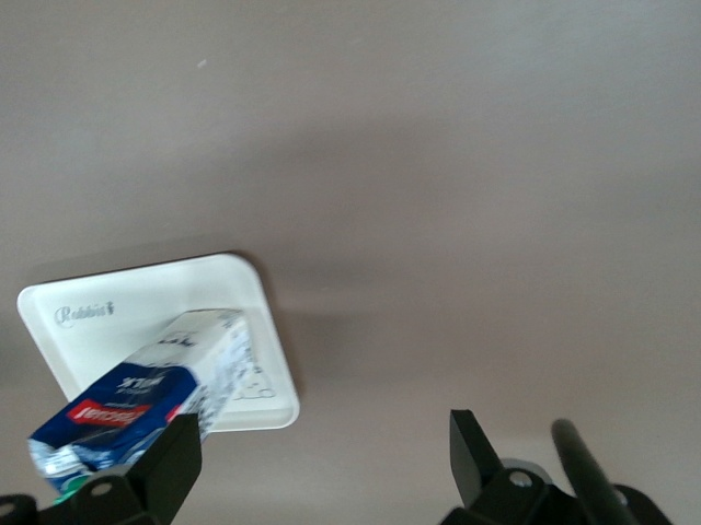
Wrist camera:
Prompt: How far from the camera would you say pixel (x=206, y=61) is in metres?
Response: 0.363 metres

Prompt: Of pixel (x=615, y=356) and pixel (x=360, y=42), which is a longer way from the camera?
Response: Pixel (x=615, y=356)

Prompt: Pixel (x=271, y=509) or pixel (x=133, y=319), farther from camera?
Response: Pixel (x=271, y=509)

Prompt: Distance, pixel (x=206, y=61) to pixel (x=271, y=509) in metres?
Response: 0.547 metres

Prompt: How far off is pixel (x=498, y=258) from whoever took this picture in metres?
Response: 0.387 metres

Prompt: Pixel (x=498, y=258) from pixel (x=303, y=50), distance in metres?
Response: 0.247 metres

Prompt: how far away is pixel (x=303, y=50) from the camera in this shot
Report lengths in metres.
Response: 0.347 metres

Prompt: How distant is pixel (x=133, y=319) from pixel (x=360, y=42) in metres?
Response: 0.378 metres

